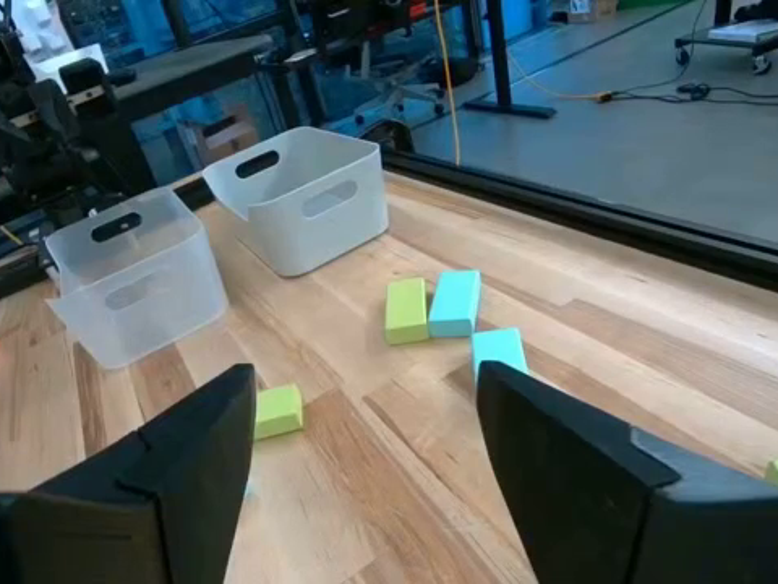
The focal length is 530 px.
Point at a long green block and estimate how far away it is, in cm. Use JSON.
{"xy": [407, 294], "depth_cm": 39.7}
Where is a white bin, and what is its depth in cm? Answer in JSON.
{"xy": [141, 284], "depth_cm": 42.6}
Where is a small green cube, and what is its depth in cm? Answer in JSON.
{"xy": [277, 403], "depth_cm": 33.8}
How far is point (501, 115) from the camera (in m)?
3.31
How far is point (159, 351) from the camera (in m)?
0.46
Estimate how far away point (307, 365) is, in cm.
38.4
